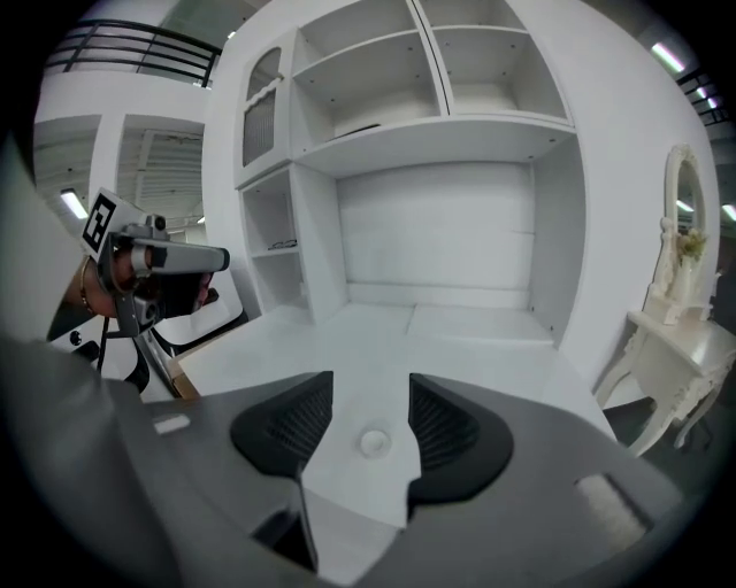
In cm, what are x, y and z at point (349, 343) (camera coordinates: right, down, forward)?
(-5.9, 14.6, 45.3)

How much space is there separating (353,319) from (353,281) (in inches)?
7.98

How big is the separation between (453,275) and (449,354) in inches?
12.18

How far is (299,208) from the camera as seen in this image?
1.475ft

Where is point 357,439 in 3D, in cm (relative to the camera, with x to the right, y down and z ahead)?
(-2.0, 21.9, 20.7)

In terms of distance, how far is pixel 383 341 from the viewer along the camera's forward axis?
1.475 ft

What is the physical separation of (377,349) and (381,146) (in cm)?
52.3

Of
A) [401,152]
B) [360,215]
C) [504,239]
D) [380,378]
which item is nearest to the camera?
[380,378]

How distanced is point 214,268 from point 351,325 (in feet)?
1.442

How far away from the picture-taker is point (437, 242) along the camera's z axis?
1.858 feet

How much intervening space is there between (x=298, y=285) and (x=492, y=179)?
0.909 metres

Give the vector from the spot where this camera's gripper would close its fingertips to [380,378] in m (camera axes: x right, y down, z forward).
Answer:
(0.026, 0.126, 0.221)

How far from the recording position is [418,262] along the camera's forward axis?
61.2 centimetres

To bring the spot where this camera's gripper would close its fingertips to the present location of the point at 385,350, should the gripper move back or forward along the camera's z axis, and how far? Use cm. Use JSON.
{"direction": "forward", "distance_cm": 30.6}

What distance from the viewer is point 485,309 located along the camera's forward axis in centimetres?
52.9

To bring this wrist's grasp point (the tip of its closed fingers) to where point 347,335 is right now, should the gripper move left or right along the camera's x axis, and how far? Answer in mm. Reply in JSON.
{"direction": "left", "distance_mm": 59}

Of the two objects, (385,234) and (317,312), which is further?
(385,234)

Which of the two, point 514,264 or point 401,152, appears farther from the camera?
point 514,264

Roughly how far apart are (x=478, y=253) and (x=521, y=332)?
0.284 metres

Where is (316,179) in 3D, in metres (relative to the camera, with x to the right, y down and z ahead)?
(-0.177, -0.362, 0.500)

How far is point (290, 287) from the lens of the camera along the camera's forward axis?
0.778m

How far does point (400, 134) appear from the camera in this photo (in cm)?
31.6

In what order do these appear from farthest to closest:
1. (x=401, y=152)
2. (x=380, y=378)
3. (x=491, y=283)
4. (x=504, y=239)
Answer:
(x=491, y=283), (x=504, y=239), (x=401, y=152), (x=380, y=378)

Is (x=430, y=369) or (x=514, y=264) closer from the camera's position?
(x=430, y=369)

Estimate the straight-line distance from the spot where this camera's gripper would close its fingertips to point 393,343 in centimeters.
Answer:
34.8

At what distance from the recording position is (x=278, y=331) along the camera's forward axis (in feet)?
1.740

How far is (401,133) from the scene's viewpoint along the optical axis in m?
0.309
